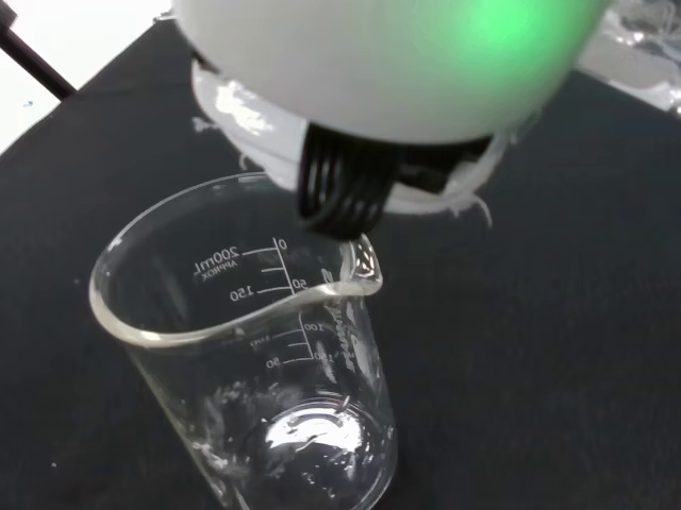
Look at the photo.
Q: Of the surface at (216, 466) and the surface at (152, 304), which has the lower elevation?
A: The surface at (216, 466)
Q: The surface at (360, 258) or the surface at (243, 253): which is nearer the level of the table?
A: The surface at (243, 253)
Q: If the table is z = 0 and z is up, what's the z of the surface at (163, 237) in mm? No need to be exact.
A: 87 mm
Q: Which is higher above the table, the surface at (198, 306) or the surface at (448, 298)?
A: The surface at (198, 306)
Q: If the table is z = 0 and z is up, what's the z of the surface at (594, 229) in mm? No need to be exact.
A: 0 mm
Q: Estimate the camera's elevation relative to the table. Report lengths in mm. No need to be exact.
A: 190 mm
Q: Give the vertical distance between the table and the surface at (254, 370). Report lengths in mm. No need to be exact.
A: 80 mm
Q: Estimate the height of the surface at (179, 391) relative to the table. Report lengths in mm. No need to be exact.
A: 76 mm
